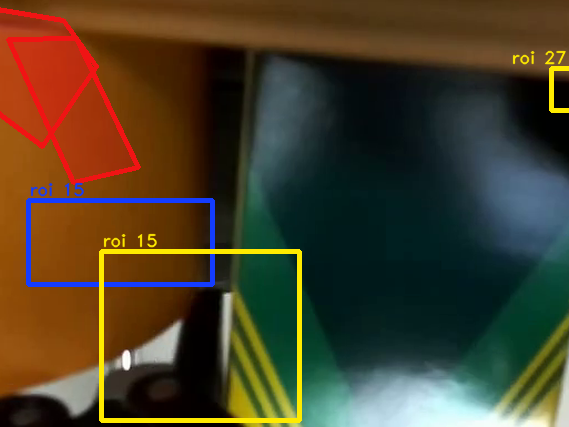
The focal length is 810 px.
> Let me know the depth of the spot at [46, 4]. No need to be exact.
approximately 10 cm
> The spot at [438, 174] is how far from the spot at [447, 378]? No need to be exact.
approximately 3 cm
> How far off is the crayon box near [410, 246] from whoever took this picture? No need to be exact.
approximately 13 cm
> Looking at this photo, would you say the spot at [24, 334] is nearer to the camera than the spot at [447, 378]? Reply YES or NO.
YES
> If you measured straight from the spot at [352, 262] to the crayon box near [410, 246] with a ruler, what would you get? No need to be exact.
approximately 1 cm
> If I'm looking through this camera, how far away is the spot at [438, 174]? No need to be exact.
approximately 13 cm
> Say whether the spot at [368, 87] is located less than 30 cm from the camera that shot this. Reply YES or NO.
YES
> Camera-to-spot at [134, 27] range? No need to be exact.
approximately 9 cm
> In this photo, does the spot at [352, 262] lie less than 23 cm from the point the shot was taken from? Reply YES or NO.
YES
